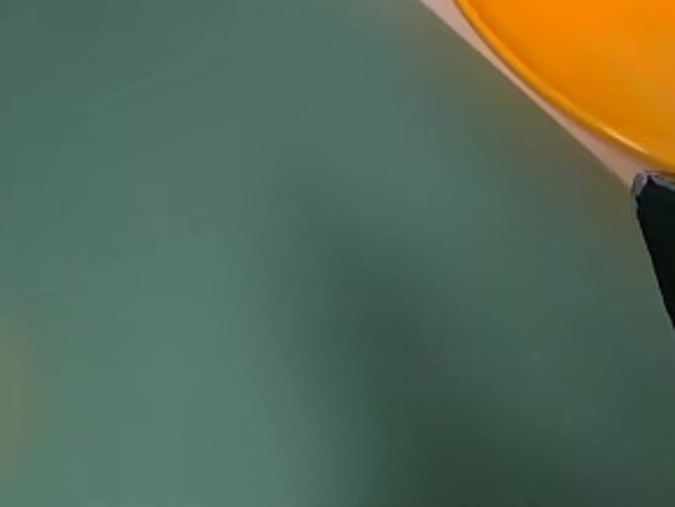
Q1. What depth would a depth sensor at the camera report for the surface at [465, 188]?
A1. 8.6 in

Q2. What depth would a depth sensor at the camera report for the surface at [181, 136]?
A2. 8.8 in

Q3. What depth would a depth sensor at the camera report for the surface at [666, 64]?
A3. 9.2 in

